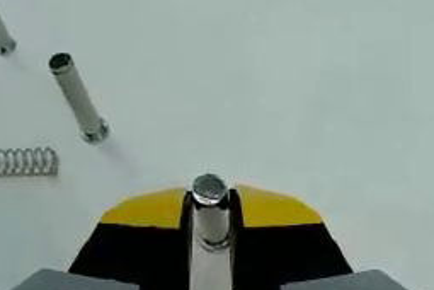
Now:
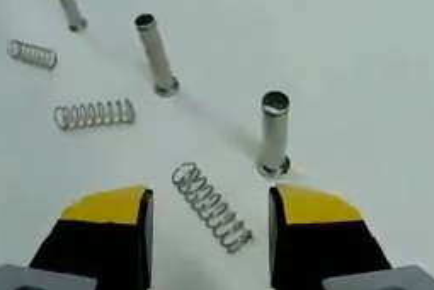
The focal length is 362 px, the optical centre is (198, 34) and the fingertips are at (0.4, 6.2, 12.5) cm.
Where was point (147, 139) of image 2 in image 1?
[70, 193]
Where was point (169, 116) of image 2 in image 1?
[96, 167]
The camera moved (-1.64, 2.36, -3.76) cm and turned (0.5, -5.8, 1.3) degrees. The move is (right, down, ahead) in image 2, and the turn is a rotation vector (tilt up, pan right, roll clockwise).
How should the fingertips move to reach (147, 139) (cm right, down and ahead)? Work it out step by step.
Match in image 1: (70, 193)
Lens distortion: too large to triangulate
Depth ≈ 20.6 cm
Right of the camera ≈ -3.0 cm
Down from the camera ≈ 6.2 cm
Offset = (right, down, depth) - fingertips = (-3.0, 6.2, 20.6) - (0.4, 6.2, 12.5) = (-3.4, 0.0, 8.1) cm
If I closed now, would that point be between the fingertips? no
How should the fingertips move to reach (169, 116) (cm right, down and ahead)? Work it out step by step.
Match in image 1: (96, 167)
Lens distortion: too large to triangulate
Depth ≈ 21.7 cm
Right of the camera = (x - centre x) · depth / focal length = (169 - 198) · 21.7 / 362 = -1.7 cm
Down from the camera = (y - centre y) · depth / focal length = (116 - 34) · 21.7 / 362 = 4.9 cm
Offset = (right, down, depth) - fingertips = (-1.7, 4.9, 21.7) - (0.4, 6.2, 12.5) = (-2.1, -1.3, 9.2) cm
If I closed now, would that point be between the fingertips? no
